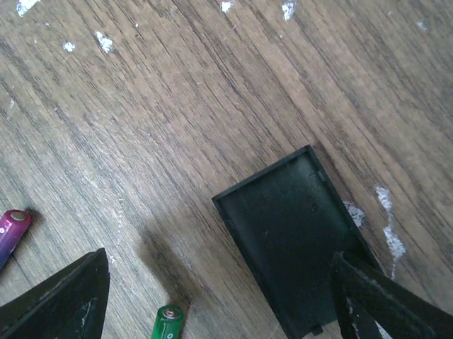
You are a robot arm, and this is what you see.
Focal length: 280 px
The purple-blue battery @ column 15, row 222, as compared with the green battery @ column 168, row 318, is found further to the left in the image.
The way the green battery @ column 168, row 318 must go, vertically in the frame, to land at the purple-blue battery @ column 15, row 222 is up.
